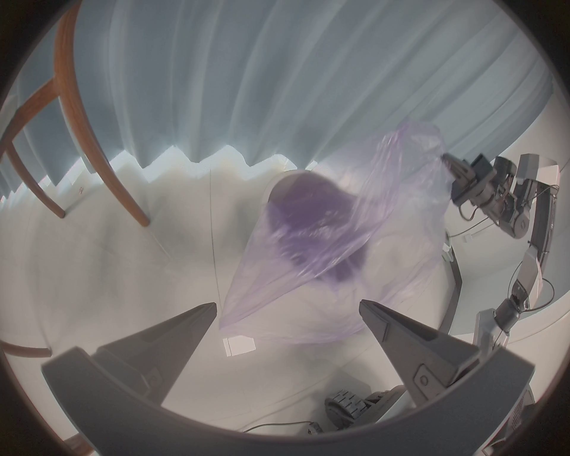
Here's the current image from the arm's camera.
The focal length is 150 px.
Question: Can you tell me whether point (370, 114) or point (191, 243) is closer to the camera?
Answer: point (191, 243)

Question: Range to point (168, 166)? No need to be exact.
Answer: 417 mm

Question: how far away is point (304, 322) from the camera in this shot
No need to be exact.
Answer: 389 mm

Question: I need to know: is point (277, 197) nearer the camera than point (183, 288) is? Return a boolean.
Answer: true

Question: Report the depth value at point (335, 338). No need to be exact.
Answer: 407 mm

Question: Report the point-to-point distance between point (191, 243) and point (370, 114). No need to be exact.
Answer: 725 mm

